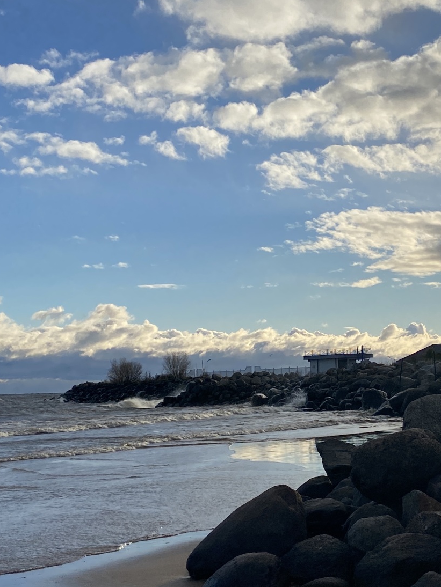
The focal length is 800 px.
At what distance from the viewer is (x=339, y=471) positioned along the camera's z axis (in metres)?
10.4

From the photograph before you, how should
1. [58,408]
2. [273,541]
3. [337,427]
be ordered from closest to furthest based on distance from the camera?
[273,541], [337,427], [58,408]

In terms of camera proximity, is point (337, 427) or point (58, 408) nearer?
point (337, 427)

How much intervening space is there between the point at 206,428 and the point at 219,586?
86.0 feet

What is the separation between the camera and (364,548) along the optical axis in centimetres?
731

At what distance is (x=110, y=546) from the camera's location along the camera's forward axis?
393 inches

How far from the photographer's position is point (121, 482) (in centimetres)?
1606

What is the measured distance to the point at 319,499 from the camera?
29.7ft

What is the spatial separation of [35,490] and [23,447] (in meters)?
11.5

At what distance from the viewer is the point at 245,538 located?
7.94 m

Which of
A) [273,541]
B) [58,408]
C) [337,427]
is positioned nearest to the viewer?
[273,541]

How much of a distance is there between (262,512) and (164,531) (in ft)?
10.6

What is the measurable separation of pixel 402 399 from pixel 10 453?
13471 mm

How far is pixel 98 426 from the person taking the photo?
3800cm

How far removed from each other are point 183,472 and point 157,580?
925 centimetres

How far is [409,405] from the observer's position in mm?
9767

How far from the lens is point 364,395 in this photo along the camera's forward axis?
45334 mm

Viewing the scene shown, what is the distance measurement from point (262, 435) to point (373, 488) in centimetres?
1964

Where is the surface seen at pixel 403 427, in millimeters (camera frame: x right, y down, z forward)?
(2229, 1656, 9418)

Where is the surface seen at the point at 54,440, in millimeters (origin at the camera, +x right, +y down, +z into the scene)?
(-5816, 5375, 29309)

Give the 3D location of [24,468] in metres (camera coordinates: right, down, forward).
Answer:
(-4.59, 4.25, 19.59)
